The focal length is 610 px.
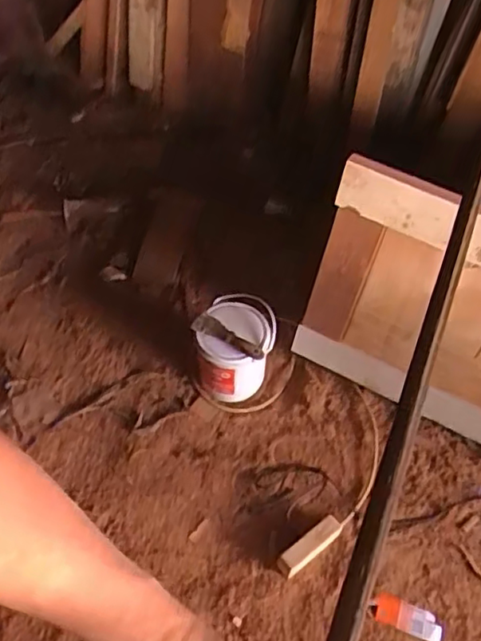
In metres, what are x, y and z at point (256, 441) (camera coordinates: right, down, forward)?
(0.040, 0.306, 1.537)

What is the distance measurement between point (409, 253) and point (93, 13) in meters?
1.565

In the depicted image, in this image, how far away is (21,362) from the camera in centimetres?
168.7

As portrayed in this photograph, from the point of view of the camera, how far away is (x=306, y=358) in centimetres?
163.8

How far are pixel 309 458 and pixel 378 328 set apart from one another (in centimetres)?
35.3

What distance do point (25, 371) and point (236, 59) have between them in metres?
1.381

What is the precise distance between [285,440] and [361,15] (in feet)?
4.046

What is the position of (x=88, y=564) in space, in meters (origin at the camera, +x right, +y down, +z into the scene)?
(-0.108, 0.174, 0.430)

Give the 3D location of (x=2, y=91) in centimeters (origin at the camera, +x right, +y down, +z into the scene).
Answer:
(-88.0, -84.6, 229.8)

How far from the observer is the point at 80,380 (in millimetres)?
1606

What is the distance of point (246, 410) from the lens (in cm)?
162.3

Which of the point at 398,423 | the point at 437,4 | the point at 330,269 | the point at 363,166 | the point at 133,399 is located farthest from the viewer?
the point at 437,4

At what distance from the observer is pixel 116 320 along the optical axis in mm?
1628

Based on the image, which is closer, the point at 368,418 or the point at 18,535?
the point at 18,535

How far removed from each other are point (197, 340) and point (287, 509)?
1.497ft

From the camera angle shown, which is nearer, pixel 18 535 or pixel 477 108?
pixel 18 535

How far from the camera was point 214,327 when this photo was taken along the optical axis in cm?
151.2

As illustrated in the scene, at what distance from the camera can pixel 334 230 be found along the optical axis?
137.0 centimetres

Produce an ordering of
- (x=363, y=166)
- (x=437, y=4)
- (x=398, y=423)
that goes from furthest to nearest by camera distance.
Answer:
(x=437, y=4)
(x=363, y=166)
(x=398, y=423)

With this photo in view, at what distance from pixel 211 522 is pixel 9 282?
3.050ft

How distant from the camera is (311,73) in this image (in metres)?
2.050

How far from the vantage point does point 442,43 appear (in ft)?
6.893

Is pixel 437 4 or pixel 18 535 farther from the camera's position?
pixel 437 4
